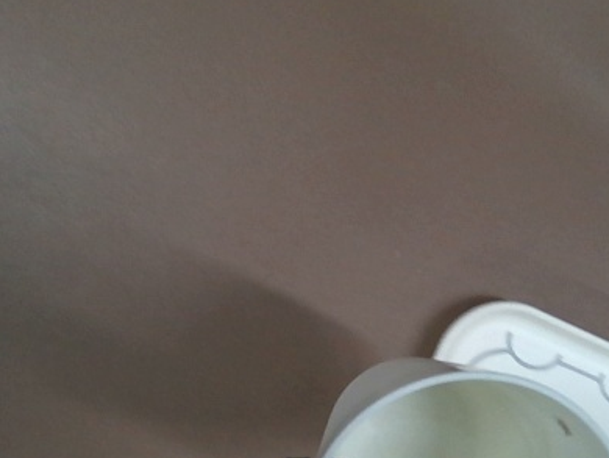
Measured from the camera, the surface at (191, 419) is 26.5 cm away.
The depth of the surface at (230, 132) is 28.0 cm.
In camera coordinates, the surface at (472, 210) has a depth of 27.9 cm.
The distance from the surface at (230, 132) to the surface at (472, 210) is 11.6 cm.
The range from the camera to the surface at (533, 438) is 17.8 cm.
The vector from the surface at (191, 419) to the surface at (156, 319) has a length of 4.7 cm.
The z-distance from the camera to the surface at (545, 275) is 27.6 cm.
